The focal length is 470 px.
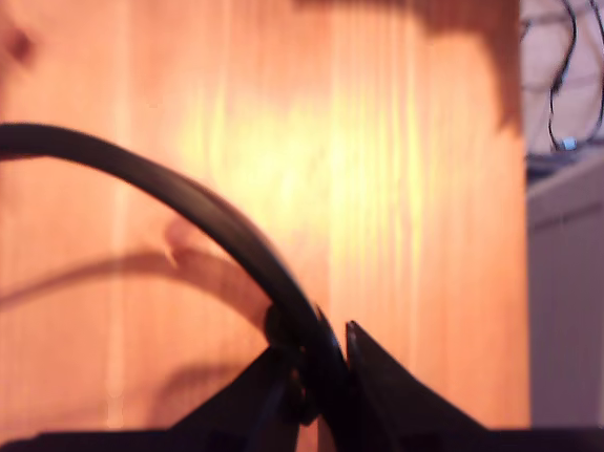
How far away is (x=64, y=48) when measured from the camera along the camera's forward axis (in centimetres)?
20.6

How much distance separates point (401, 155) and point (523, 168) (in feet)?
0.18

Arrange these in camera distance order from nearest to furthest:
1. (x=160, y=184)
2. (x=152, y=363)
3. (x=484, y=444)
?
(x=484, y=444)
(x=160, y=184)
(x=152, y=363)

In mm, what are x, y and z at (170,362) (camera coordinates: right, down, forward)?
(-55, 57, 199)

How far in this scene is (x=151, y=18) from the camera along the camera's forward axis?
0.21m

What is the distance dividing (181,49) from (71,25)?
1.87 inches

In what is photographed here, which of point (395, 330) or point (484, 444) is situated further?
point (395, 330)

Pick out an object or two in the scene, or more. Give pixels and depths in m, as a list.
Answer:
- sunglasses (173, 198): 0.095 m

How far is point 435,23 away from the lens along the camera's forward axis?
0.693 feet

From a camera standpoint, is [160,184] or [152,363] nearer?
[160,184]

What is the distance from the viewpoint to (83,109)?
8.08 inches

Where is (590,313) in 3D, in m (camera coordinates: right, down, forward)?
(0.133, 0.040, 0.219)

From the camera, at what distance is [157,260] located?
20.2 cm

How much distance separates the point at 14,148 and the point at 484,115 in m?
0.18

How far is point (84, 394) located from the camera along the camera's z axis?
19.8cm

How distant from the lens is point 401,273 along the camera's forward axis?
0.669 feet

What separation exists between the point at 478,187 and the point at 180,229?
130mm

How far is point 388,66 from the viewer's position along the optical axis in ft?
0.69
